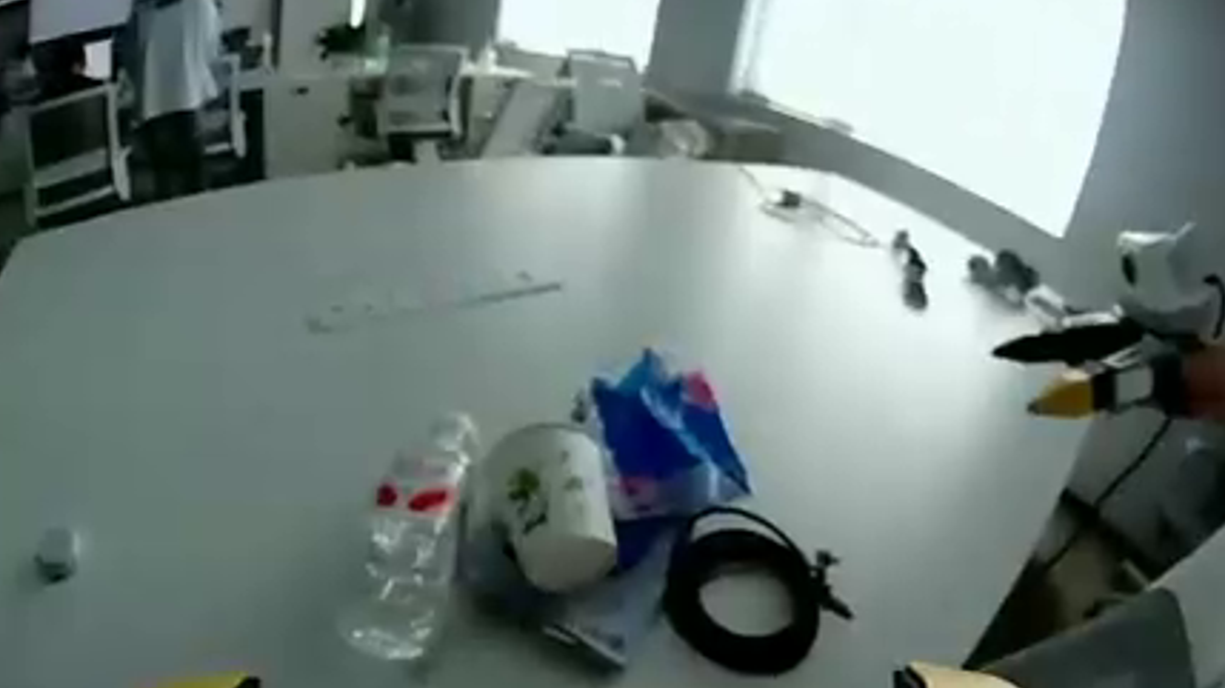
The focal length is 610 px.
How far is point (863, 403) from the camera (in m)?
0.592
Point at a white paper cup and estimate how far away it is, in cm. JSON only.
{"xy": [546, 481], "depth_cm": 33.3}
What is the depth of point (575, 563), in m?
0.323
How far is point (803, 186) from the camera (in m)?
1.544
